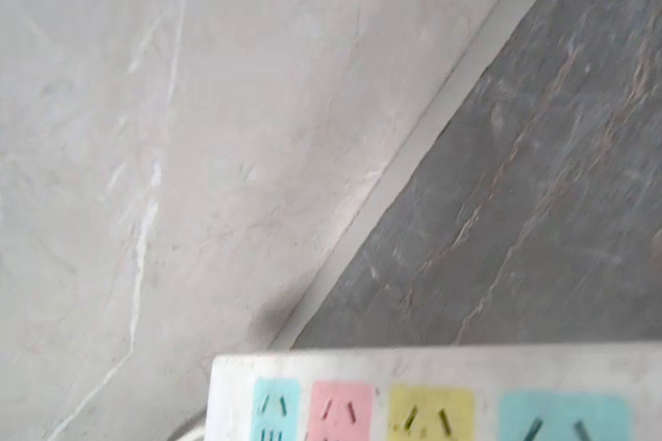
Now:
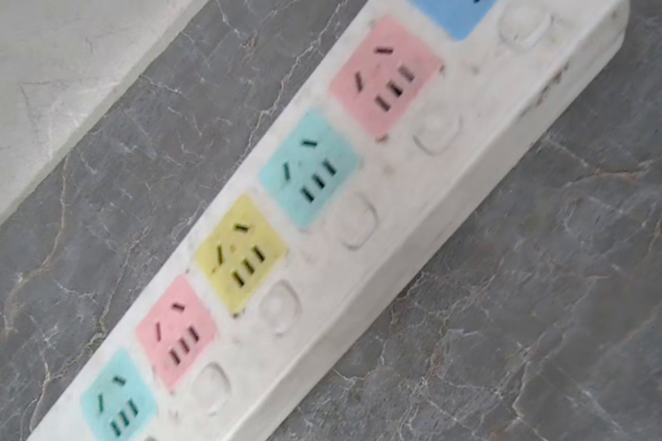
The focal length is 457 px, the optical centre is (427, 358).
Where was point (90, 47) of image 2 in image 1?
[251, 314]
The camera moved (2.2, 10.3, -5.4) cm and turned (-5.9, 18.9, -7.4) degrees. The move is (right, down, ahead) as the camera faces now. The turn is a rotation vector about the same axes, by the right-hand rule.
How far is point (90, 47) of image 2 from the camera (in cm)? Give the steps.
Same point in image 1: (251, 314)
Lens distortion: small, but non-square pixels can throw off triangulation
Depth by eye ≈ 26.5 cm
